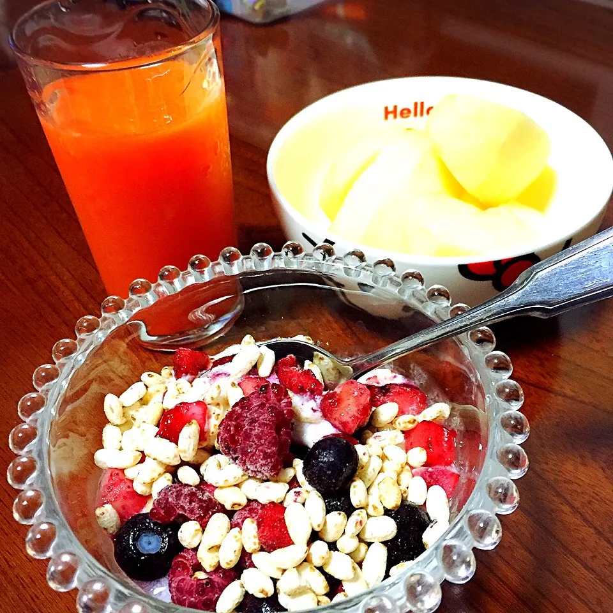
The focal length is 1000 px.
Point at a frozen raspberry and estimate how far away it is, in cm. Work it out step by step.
Pixel: (258, 431)
Edge pixels: (246, 472), (273, 383)
Size in the image = √((273 − 246)² + (472 − 383)²) = 93 px
Physical size ≈ 2.2 cm
Distance from the camera = focal length × physical size / size in the image = 1000 × 2.2 / 93 = 23.7 cm
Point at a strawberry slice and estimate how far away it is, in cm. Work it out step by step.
Pixel: (399, 396)
Edge pixels: (368, 388), (426, 403)
Size in the image = √((426 − 368)² + (403 − 388)²) = 60 px
Physical size ≈ 1.5 cm
Distance from the camera = focal length × physical size / size in the image = 1000 × 1.5 / 60 = 25.0 cm
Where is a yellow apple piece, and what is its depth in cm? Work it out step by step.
Pixel: (487, 147)
Edge pixels: (432, 110), (536, 177)
Size in the image = √((536 − 432)² + (177 − 110)²) = 124 px
Physical size ≈ 3.8 cm
Distance from the camera = focal length × physical size / size in the image = 1000 × 3.8 / 124 = 30.6 cm
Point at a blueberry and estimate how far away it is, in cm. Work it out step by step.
Pixel: (145, 548)
Edge pixels: (121, 569), (172, 525)
Size in the image = √((172 − 121)² + (569 − 525)²) = 67 px
Physical size ≈ 1.5 cm
Distance from the camera = focal length × physical size / size in the image = 1000 × 1.5 / 67 = 22.4 cm
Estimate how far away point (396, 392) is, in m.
0.26
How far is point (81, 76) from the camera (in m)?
0.26
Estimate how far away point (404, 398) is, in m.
0.26
